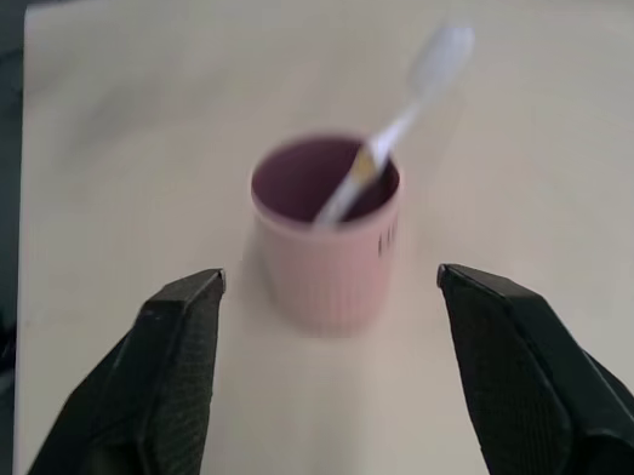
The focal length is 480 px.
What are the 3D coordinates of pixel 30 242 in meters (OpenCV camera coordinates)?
(-0.212, 0.004, 0.351)

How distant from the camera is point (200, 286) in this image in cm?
8.5

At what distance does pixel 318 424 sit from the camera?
0.822 feet

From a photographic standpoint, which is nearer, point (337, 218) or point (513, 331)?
point (513, 331)

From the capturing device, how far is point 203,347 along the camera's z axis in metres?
0.08

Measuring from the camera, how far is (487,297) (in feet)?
0.26

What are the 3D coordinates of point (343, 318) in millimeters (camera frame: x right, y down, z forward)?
(15, 45, 268)

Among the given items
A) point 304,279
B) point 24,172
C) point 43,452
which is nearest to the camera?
point 43,452

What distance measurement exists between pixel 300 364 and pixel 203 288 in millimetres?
199

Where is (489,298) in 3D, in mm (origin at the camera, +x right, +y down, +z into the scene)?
(28, 10, 79)

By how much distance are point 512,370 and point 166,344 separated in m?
0.05

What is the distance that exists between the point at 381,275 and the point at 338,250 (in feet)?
0.15

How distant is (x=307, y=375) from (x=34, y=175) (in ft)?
1.00

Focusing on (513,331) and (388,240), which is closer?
(513,331)

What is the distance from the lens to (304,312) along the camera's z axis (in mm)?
271

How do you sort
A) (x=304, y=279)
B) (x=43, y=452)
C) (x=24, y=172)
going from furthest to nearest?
(x=24, y=172) → (x=304, y=279) → (x=43, y=452)

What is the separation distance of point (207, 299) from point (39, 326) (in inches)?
10.71

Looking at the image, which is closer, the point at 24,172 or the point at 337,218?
the point at 337,218

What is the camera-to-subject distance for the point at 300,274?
0.783 ft

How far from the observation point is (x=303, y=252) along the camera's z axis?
22.3 cm

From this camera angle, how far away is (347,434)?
9.69 inches

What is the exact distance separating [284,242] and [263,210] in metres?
0.02

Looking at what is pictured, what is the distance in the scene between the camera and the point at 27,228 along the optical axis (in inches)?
14.23
